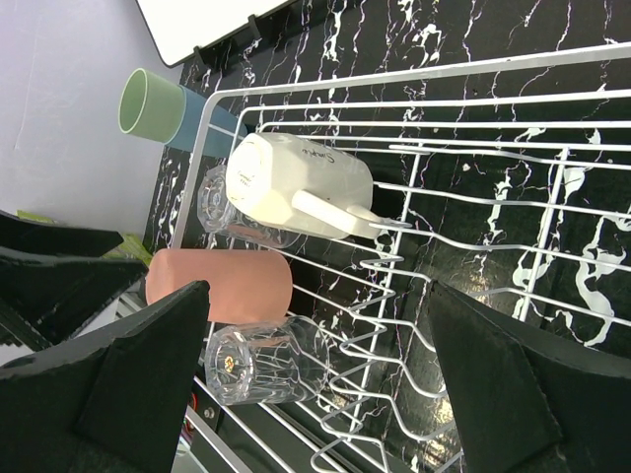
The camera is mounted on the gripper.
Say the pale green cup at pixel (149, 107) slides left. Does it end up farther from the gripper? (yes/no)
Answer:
Yes.
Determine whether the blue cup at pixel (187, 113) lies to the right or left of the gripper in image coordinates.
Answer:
Left.
